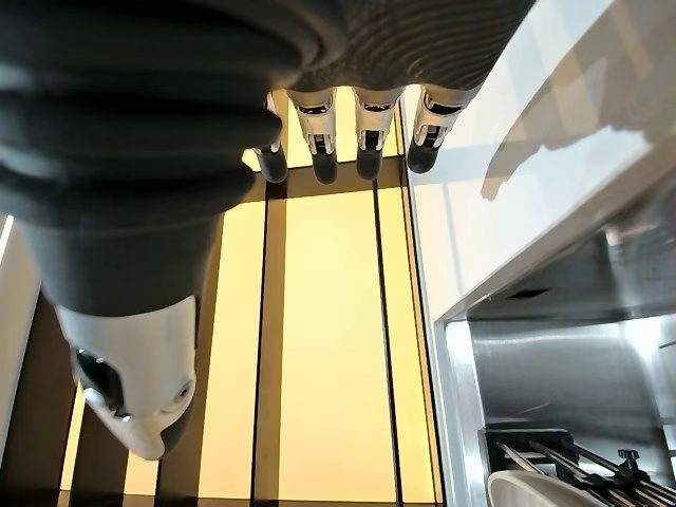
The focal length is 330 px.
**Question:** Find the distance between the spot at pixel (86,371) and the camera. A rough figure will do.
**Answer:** 7cm

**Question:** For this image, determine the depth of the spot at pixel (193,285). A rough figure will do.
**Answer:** 7cm

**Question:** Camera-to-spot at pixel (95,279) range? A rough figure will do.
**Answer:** 6cm

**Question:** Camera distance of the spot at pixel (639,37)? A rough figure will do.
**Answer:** 12cm

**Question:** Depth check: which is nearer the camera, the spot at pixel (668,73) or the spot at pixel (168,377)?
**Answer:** the spot at pixel (168,377)

